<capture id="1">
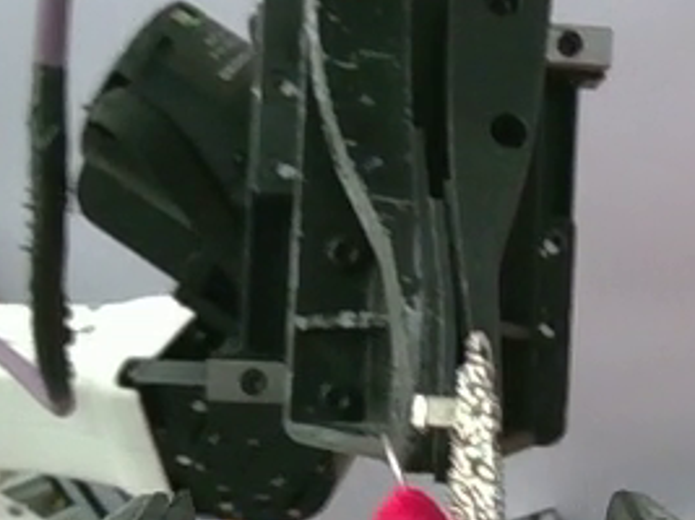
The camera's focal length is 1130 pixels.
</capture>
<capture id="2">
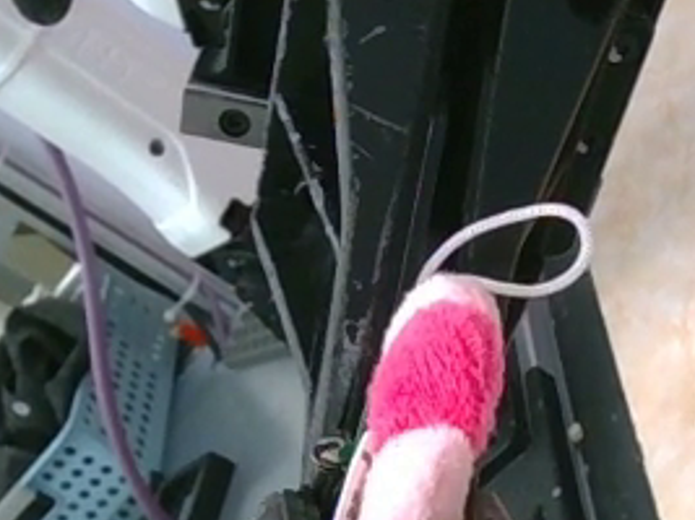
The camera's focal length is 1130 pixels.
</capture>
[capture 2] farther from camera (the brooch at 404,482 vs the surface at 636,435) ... The surface at 636,435
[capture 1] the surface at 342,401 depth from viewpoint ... 0.230 meters
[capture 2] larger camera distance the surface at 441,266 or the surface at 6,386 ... The surface at 6,386
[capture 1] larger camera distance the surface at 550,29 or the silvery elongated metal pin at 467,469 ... The surface at 550,29
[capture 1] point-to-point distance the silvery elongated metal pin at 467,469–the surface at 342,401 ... 0.076 meters
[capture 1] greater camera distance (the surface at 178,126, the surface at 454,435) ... The surface at 178,126
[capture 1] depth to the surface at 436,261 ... 0.188 meters
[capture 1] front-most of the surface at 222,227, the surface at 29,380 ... The surface at 222,227
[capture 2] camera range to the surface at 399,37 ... 0.155 meters
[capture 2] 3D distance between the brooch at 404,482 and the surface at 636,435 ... 0.355 meters
